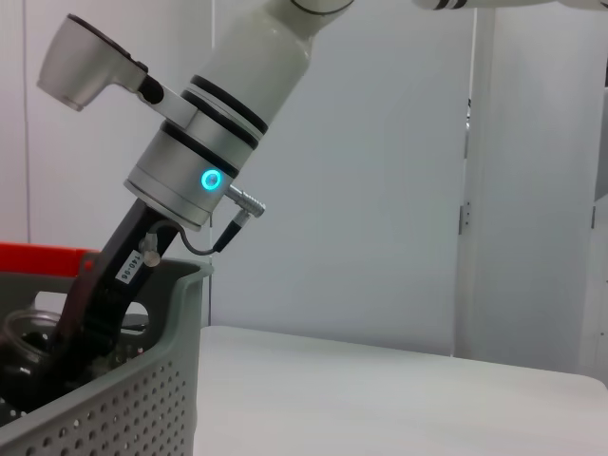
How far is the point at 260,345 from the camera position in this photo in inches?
34.45

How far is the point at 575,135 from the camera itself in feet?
2.792

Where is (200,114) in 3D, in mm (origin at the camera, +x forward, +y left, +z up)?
(407, 68, 83)

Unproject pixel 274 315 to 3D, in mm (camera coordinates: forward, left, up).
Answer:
(951, 39, -138)

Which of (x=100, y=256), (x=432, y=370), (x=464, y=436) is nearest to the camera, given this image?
(x=100, y=256)

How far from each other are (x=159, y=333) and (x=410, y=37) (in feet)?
1.946

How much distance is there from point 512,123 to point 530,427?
44.1 cm

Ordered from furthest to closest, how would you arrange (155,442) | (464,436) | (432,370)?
(432,370) → (464,436) → (155,442)

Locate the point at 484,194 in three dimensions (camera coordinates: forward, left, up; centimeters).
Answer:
(87.1, -28.0, 5.7)

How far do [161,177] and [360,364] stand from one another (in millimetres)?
491

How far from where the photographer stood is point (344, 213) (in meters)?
0.898

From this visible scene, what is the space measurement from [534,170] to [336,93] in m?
0.314

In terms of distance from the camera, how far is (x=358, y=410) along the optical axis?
25.68 inches

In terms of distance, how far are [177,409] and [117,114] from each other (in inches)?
16.91

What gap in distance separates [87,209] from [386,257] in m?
0.443

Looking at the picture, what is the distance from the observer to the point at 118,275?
1.392ft

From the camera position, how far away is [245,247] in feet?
3.111

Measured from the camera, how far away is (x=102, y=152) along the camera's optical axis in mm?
677

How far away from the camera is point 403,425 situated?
619 mm

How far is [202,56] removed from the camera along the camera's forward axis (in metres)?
0.880

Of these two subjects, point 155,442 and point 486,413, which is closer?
point 155,442

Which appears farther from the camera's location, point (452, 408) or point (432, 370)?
point (432, 370)

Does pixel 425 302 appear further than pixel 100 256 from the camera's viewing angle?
Yes
